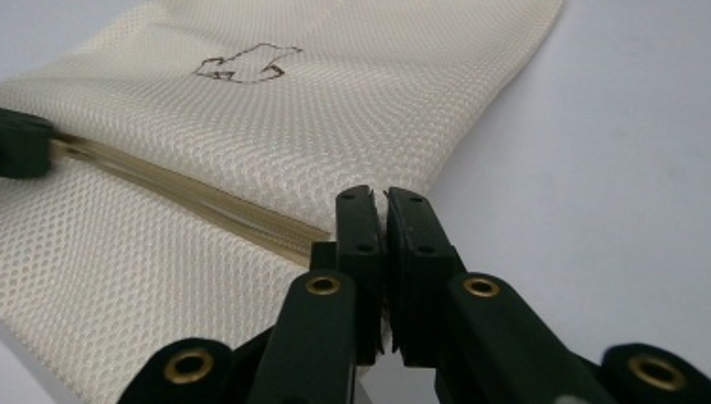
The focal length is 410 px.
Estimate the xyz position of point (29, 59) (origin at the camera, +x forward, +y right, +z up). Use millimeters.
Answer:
(296, -243, 106)

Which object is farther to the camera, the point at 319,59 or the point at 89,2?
the point at 89,2

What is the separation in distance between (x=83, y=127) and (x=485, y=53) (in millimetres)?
216

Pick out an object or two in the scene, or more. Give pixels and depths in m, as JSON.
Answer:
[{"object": "zipper", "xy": [178, 193], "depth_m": 0.161}]

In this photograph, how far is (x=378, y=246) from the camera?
0.079m

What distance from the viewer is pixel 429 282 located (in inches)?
2.98

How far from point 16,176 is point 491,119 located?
22.1cm

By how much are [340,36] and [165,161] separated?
6.27 inches

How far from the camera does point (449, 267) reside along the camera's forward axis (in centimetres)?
7.5

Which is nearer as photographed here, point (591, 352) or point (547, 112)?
point (591, 352)

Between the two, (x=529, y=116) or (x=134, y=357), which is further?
(x=529, y=116)

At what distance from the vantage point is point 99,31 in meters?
0.309

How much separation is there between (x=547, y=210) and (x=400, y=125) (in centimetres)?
7.8

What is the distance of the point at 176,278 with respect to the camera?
5.41 inches

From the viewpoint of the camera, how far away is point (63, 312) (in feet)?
0.441

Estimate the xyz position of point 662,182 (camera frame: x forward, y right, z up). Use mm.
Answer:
(192, 142, 9)

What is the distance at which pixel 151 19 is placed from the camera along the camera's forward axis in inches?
12.31

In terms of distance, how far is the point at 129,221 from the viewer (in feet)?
0.526
